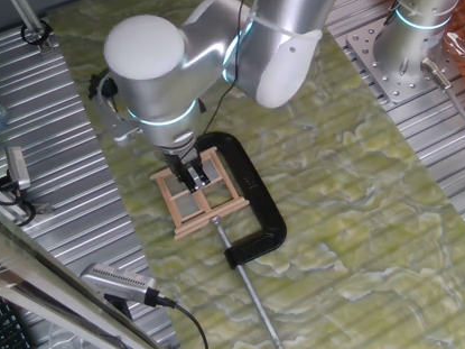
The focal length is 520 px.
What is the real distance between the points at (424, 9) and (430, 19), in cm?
3.2
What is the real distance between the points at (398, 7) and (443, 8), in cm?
10.0
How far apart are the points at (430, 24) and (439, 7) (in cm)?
4.9
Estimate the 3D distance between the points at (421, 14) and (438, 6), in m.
0.038
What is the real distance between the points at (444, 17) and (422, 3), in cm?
6.7
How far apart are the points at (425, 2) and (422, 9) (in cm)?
1.9
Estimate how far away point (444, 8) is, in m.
1.038
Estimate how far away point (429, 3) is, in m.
1.024
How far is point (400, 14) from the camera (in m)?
1.095
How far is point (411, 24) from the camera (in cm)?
108.7
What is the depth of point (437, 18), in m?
1.061
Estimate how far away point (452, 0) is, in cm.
102.7
